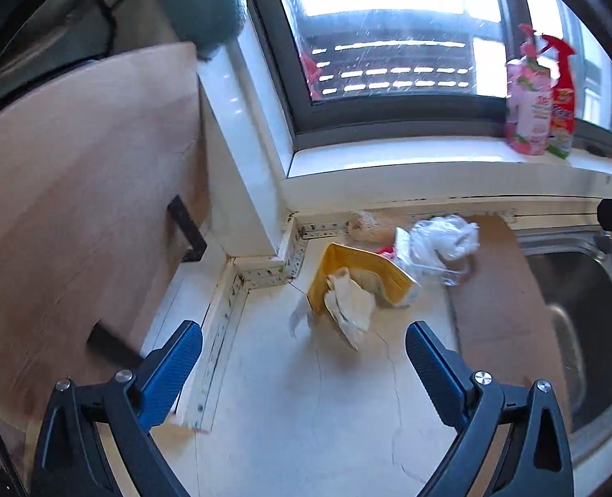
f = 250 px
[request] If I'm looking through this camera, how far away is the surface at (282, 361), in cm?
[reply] 30.9cm
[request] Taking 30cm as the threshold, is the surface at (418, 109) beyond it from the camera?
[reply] Yes
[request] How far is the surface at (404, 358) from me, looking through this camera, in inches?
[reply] 10.7in
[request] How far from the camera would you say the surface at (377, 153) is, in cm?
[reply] 40.7cm
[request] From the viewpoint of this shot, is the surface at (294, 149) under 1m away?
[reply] Yes
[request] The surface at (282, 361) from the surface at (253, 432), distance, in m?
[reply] 0.105m
